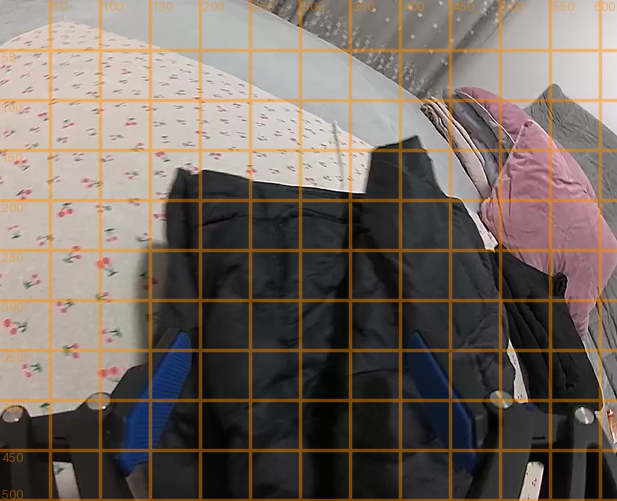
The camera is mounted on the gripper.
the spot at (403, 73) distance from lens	248.0 centimetres
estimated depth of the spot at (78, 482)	4.0 centimetres
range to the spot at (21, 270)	18.8 centimetres
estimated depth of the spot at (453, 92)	143.0 centimetres
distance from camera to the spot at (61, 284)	20.6 centimetres
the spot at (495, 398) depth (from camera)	7.0 centimetres
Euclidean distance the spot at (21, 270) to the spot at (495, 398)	30.4 centimetres
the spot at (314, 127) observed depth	61.5 centimetres
